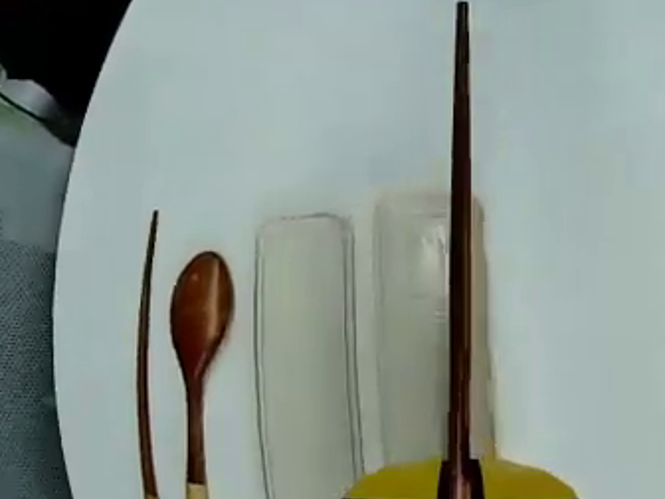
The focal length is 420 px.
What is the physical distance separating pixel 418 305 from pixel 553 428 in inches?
3.66

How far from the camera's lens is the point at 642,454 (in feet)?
0.505

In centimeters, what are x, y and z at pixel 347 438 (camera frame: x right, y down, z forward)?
(0.4, 9.4, 19.5)

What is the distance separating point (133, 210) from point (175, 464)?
6.36 inches

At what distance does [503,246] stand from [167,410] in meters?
0.214

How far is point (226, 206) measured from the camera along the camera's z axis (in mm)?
246

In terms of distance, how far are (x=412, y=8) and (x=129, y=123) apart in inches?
8.85

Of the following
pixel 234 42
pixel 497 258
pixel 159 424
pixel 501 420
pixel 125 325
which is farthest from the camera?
pixel 234 42

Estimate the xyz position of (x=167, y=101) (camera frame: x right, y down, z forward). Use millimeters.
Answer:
(-130, -108, 285)

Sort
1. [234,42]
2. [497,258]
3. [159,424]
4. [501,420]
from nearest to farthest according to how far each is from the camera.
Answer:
[501,420]
[497,258]
[159,424]
[234,42]

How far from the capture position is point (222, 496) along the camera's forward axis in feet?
0.668

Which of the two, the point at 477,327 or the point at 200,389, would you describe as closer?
the point at 477,327

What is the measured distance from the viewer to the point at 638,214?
0.187 metres

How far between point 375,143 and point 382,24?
3.84 inches

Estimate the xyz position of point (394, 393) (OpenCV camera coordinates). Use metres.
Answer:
(0.028, 0.069, 0.192)

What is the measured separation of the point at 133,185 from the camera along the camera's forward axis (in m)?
0.271

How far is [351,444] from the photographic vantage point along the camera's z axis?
0.636ft

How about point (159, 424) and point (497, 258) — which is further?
point (159, 424)

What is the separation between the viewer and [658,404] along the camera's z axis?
159 millimetres

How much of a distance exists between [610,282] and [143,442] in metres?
0.288

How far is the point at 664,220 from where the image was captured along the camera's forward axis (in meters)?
0.182

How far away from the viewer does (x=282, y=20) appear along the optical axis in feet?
0.922
